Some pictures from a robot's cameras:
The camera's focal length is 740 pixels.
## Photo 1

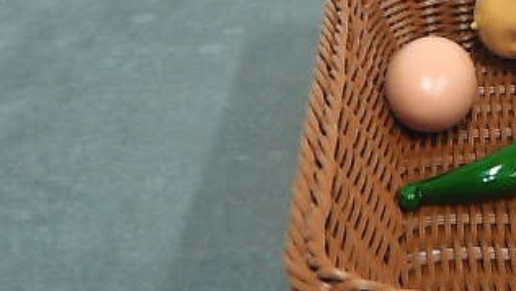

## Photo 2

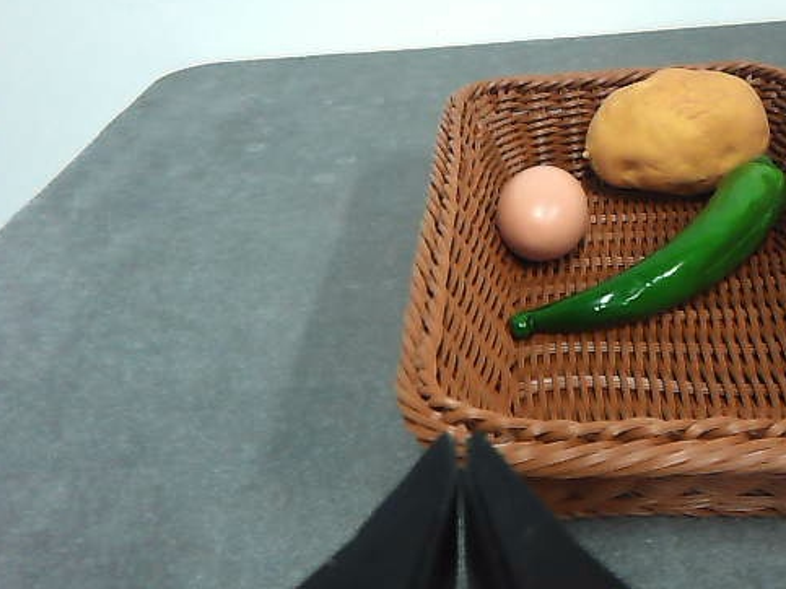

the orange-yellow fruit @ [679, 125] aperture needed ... 6.4 centimeters
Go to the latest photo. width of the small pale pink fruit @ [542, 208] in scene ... 4.3 centimeters
